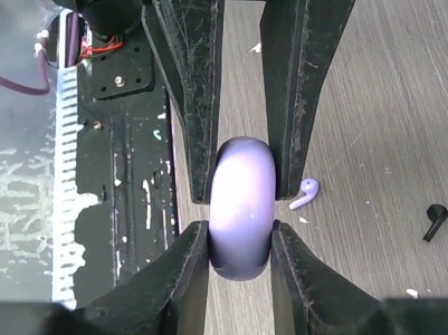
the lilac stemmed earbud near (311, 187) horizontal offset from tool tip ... 5.9 centimetres right
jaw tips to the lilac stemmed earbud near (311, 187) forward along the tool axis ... 16.0 centimetres
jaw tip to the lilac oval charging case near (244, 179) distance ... 2.5 centimetres
